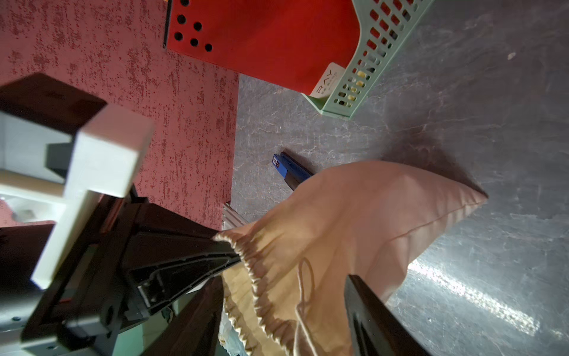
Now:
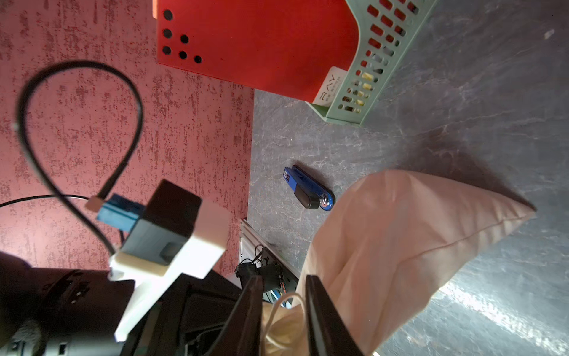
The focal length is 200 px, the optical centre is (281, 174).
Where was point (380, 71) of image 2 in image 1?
[372, 70]
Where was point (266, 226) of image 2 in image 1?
[251, 210]
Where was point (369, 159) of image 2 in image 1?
[356, 150]
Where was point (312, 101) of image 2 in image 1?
[309, 94]
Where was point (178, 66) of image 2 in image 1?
[189, 53]
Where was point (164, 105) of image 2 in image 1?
[141, 82]
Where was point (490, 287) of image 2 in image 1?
[450, 257]
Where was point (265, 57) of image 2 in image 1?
[273, 50]
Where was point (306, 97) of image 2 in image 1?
[304, 89]
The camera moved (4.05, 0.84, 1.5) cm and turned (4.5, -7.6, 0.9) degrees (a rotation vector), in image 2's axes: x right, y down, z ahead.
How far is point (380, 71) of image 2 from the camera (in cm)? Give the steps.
In image 1: (372, 70)
Lens distortion: small, but non-square pixels can throw off triangulation
Depth ≈ 30.4 cm
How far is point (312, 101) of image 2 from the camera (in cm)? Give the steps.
In image 1: (309, 94)
Lens distortion: small, but non-square pixels can throw off triangulation
Depth ≈ 32.1 cm
